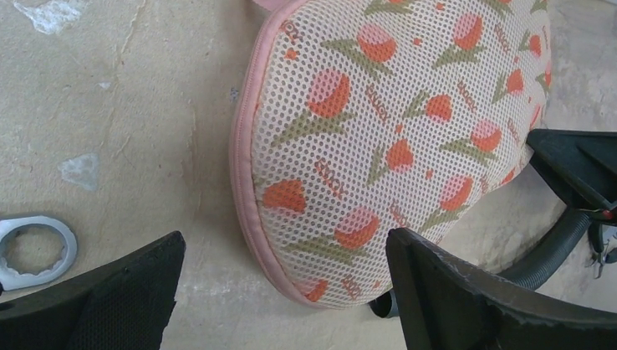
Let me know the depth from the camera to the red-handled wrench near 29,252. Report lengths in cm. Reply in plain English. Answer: Relative to the camera, the red-handled wrench near 29,252 sits at a depth of 15.5 cm.
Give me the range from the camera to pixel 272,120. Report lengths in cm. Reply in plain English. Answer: The estimated depth of pixel 272,120 from the camera is 16.0 cm.
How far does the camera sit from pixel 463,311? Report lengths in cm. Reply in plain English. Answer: The distance between the lens and pixel 463,311 is 8.9 cm.
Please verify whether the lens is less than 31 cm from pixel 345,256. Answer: yes
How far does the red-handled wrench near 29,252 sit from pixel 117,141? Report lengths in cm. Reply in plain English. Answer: From pixel 117,141 to the red-handled wrench near 29,252 it is 6.1 cm.
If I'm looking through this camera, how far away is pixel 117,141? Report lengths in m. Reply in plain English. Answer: Pixel 117,141 appears at a camera distance of 0.173 m.
